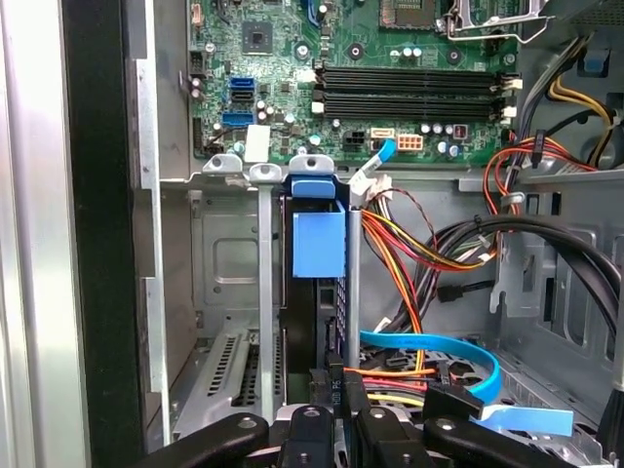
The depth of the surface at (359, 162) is 30.1cm.
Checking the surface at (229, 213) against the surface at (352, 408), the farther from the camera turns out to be the surface at (229, 213).
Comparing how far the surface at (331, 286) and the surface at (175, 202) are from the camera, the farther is the surface at (175, 202).
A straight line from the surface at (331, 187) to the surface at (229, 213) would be 17.4cm long.
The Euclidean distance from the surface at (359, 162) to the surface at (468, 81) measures 10.1cm.
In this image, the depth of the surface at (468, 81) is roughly 28.9cm.
